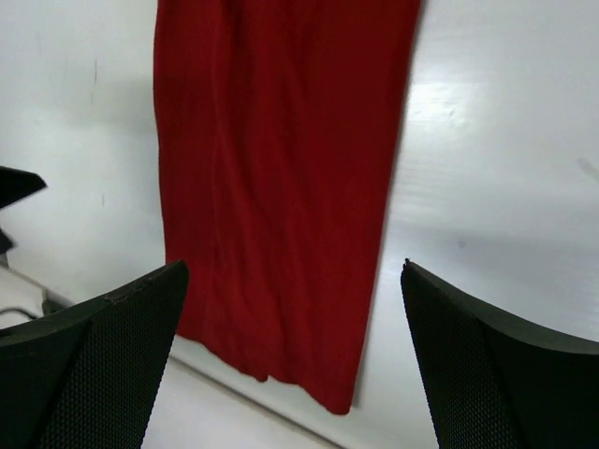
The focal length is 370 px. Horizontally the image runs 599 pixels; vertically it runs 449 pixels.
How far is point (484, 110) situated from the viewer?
19.3cm

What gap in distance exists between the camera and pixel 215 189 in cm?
30.4

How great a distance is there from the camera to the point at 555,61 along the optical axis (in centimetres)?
17.3

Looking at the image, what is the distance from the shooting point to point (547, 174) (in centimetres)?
18.5

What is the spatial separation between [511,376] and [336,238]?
7.37 inches

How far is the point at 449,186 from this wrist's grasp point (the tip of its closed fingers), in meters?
0.12

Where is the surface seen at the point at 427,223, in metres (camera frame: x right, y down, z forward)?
(0.073, 0.001, 0.223)

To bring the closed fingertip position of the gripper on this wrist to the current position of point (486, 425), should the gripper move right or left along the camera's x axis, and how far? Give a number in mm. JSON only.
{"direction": "right", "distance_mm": 45}

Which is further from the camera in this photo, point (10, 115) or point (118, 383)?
point (10, 115)

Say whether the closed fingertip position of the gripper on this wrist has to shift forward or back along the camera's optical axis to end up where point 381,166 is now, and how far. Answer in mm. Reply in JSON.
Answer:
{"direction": "forward", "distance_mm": 77}

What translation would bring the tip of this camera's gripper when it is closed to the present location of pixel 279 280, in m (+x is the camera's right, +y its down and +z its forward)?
(-0.017, 0.027, 0.139)

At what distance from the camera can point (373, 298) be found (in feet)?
0.84

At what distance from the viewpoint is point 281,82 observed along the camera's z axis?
24.6 centimetres

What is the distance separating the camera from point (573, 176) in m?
0.18

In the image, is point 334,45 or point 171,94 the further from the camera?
point 171,94

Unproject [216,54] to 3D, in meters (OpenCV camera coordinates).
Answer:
(-0.067, -0.123, 0.268)

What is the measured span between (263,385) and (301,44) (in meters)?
0.29

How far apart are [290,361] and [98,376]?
0.740 ft

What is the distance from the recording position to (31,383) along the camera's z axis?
67mm

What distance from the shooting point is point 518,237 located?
0.20 meters

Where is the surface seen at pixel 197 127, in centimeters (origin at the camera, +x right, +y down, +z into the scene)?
(-9.1, -7.8, 30.2)

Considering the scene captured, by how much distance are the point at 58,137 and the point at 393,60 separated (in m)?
0.41

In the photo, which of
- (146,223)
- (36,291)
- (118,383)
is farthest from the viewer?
(36,291)

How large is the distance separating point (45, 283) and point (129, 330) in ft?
1.84

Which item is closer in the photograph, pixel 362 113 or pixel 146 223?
pixel 362 113

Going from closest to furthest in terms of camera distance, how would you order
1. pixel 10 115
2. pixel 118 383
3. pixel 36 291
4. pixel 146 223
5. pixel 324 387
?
pixel 118 383 < pixel 324 387 < pixel 146 223 < pixel 10 115 < pixel 36 291

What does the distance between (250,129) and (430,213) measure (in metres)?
0.14
